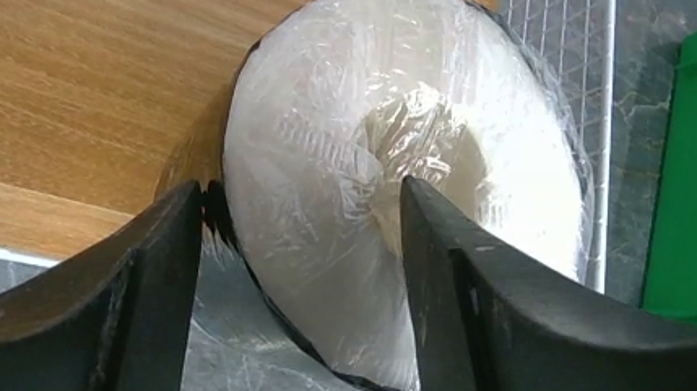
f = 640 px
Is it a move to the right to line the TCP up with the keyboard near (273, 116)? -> can't see any keyboard
